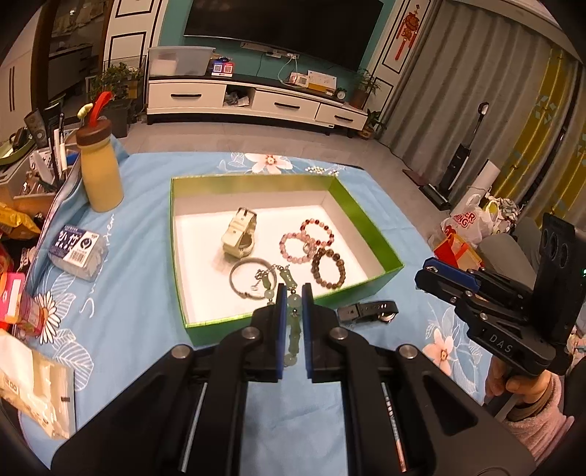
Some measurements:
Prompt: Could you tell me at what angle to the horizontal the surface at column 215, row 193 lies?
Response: 89 deg

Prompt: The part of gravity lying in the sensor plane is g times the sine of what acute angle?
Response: 45 deg

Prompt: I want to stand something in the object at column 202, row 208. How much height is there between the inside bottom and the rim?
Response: 0.069 m

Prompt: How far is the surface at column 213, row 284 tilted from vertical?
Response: 89 deg

